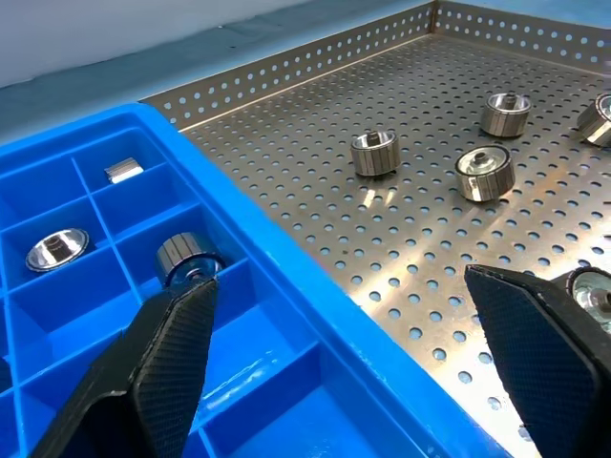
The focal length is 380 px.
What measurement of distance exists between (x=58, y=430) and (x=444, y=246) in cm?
23.3

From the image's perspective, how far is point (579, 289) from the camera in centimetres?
20.5

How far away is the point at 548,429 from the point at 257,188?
0.857 feet

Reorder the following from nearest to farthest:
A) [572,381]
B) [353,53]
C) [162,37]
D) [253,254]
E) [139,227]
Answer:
[572,381], [253,254], [139,227], [353,53], [162,37]

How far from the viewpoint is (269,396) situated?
149 millimetres

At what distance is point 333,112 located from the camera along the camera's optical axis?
38.2 cm

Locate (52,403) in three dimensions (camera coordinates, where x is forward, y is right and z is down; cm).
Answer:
(15.6, -10.6, 7.1)

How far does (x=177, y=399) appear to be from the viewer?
0.244ft

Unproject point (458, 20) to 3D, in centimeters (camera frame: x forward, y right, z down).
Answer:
(48.5, 19.5, -27.7)

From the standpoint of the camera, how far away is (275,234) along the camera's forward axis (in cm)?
16.3

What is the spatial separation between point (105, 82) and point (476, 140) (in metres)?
0.447

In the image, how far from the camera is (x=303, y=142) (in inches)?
13.70

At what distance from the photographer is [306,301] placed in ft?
0.452

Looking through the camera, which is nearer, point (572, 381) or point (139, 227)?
point (572, 381)

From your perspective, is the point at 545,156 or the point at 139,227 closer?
the point at 139,227

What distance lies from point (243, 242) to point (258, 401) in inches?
2.64

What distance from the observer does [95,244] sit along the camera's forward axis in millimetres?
240

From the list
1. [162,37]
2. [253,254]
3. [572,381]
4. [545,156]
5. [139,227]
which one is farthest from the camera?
[162,37]

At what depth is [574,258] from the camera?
0.230 metres

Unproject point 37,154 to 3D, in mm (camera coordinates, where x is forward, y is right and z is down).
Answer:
(245, -177, -52)

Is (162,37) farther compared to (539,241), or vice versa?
(162,37)

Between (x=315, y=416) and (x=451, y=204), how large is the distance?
7.08 inches

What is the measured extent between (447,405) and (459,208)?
0.624 ft
